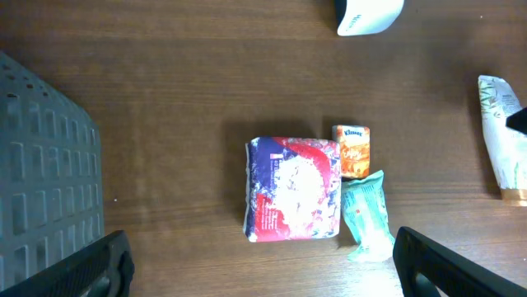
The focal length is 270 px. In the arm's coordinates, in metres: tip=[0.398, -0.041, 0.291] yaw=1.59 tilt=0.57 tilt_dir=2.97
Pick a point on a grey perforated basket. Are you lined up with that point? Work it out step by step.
Grey perforated basket: pixel (52, 219)
Where the gripper would land: (237, 193)
Error right in the picture ≈ -0.166 m
Error up in the picture ≈ -0.016 m
Picture right, in the arm's axes = (cos(yaw), sin(yaw)) = (cos(1.59), sin(1.59)) = (-0.019, 1.000)
Picture up, in the arm's axes = (-sin(yaw), cos(yaw)) = (-1.000, -0.019)
Move = error right · picture right + error up · picture up = -0.166 · (-0.019, 1.000) + (-0.016) · (-1.000, -0.019) = (0.019, -0.166) m
Target = tip + move = (0.398, -0.041) + (0.019, -0.166) = (0.417, -0.207) m
Distance to move = √(0.019² + (-0.166)²) = 0.167 m
Lined up (within 0.02 m)? 0.167 ≥ 0.02, so no
